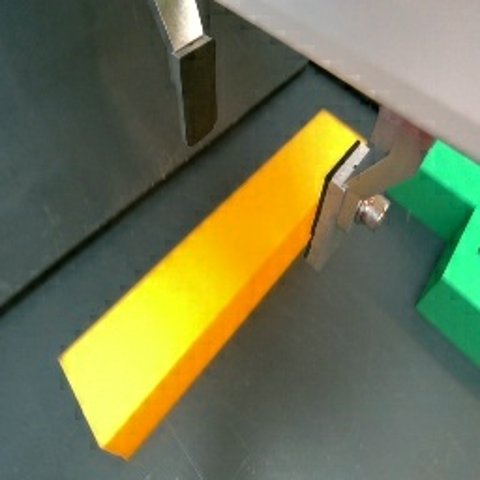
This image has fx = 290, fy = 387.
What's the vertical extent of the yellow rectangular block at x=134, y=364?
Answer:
Around 0.037 m.
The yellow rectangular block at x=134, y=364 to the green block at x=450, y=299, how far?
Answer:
Around 0.170 m.
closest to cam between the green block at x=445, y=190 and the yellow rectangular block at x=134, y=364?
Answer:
The yellow rectangular block.
